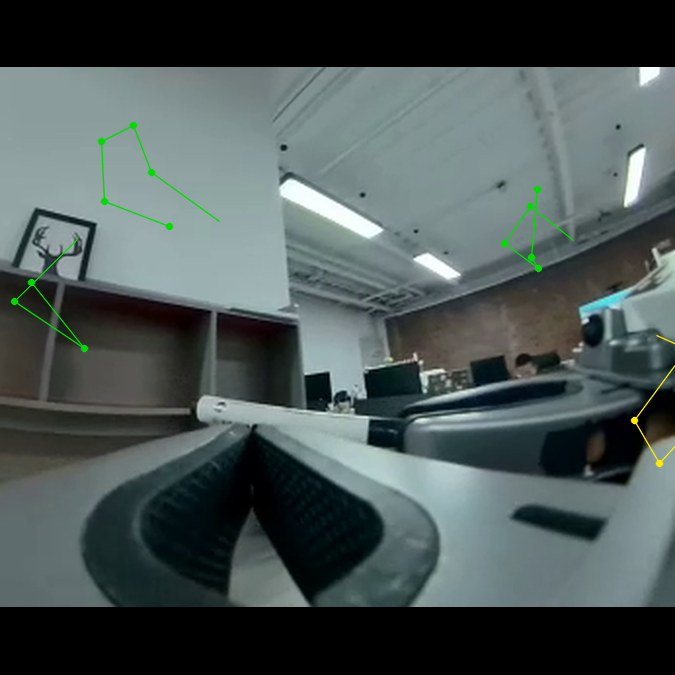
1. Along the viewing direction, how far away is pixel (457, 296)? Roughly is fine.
Roughly 5.2 meters
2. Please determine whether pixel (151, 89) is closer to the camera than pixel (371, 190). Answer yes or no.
Yes
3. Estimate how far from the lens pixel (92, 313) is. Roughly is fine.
Roughly 0.5 meters
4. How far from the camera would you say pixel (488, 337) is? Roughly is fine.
Roughly 5.0 meters
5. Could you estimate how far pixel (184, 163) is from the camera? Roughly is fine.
Roughly 0.7 meters
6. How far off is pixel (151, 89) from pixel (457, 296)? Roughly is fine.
Roughly 5.3 meters
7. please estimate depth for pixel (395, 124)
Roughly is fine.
Roughly 1.9 meters
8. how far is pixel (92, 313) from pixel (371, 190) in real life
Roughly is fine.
Roughly 2.7 meters
